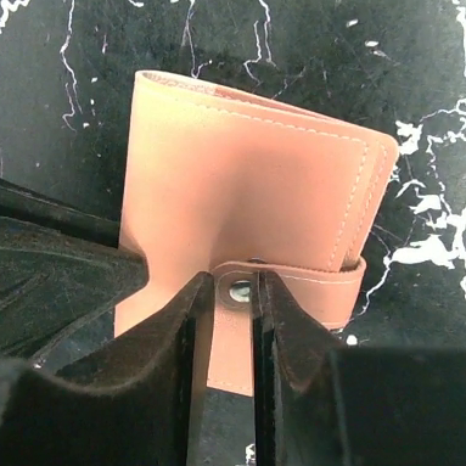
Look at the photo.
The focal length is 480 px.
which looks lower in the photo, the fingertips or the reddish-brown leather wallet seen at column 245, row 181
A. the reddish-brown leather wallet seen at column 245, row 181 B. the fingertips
B
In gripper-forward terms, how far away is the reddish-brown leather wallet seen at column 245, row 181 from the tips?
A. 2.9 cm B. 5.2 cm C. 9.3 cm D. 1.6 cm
D
